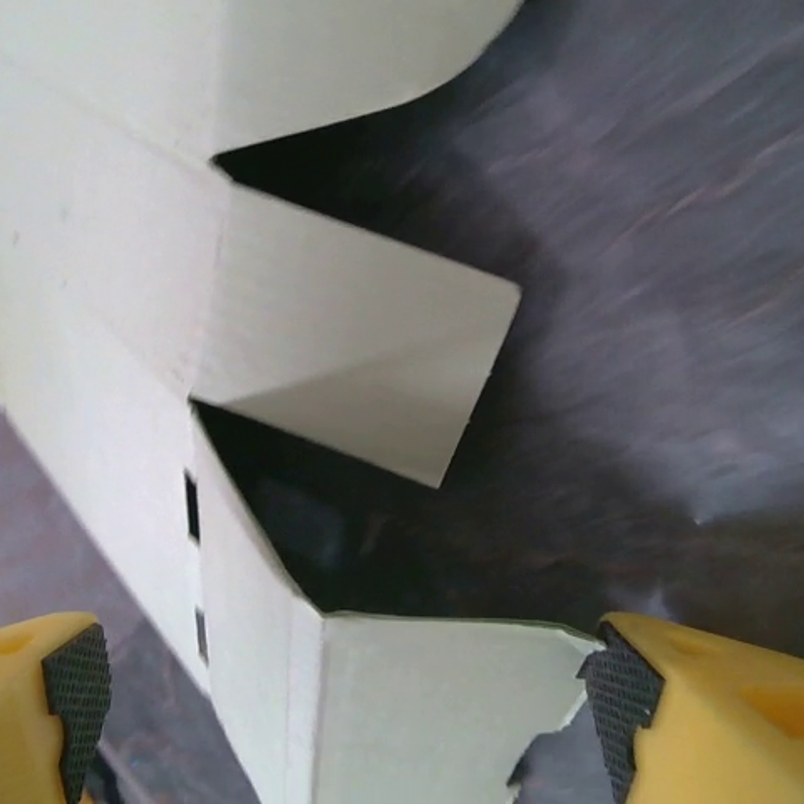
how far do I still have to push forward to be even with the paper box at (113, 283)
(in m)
0.058 m in the pointing direction.
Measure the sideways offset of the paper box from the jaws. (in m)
Estimate: 0.047 m to the left.
